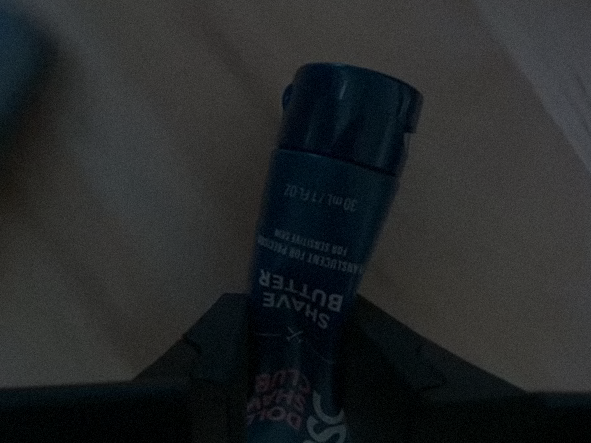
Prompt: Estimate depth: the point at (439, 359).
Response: roughly 0.070 m

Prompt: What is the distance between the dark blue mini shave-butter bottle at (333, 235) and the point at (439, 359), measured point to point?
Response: roughly 0.029 m

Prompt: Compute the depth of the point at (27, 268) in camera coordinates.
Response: roughly 0.105 m

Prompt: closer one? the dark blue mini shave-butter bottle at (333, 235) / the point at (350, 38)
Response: the dark blue mini shave-butter bottle at (333, 235)

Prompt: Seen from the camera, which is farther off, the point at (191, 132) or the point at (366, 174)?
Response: the point at (191, 132)

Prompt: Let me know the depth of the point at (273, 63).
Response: roughly 0.119 m

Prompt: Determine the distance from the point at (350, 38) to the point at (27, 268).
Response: roughly 0.109 m

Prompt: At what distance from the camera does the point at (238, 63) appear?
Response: roughly 0.117 m

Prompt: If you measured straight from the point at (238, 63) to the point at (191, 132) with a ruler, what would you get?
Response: roughly 0.023 m

